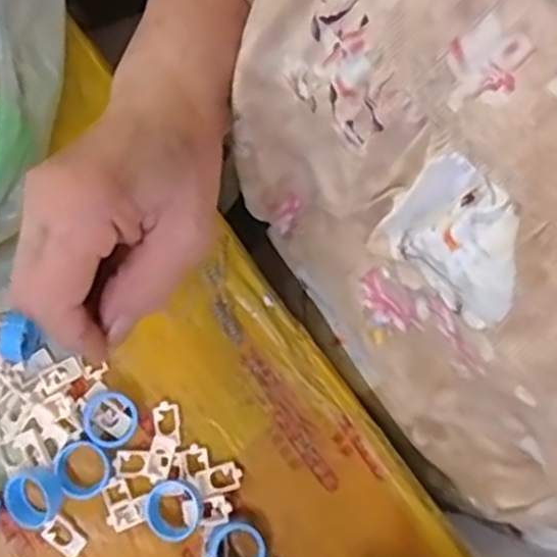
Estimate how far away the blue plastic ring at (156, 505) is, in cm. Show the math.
Opposite edges: (173, 479), (173, 542)
Actual size ≈ 3.0 cm
Size in the image = 542 - 479 = 63 px
Focal length ≈ 720 px
Distance from the camera = focal length · actual size / size in the image = 720 · 3.0 / 63 = 34.3 cm
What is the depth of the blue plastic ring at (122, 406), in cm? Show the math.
Opposite edges: (109, 389), (109, 449)
Actual size ≈ 3.0 cm
Size in the image = 449 - 389 = 60 px
Distance from the camera = focal length · actual size / size in the image = 720 · 3.0 / 60 = 36.0 cm
